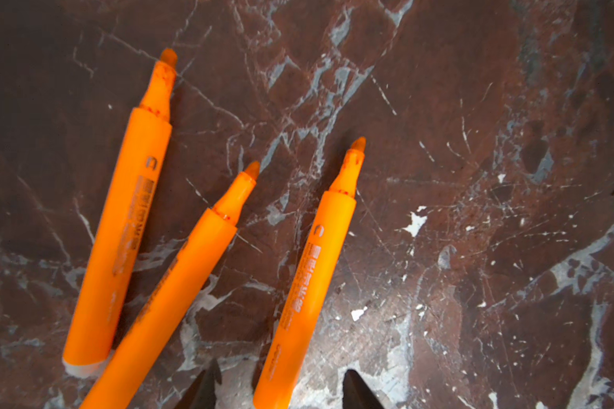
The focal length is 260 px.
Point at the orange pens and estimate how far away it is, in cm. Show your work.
Pixel: (165, 294)
Endpoints: (153, 292), (185, 313)
Span in pixels = √((185 − 153)² + (313 − 292)²) = 38 px
True span ≈ 1.5 cm
Distance = focal length × true span ÷ span in pixels = 260 × 1.5 ÷ 38 = 10.3 cm
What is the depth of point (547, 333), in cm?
14.2
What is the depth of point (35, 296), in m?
0.110
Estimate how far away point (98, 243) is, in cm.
10.1
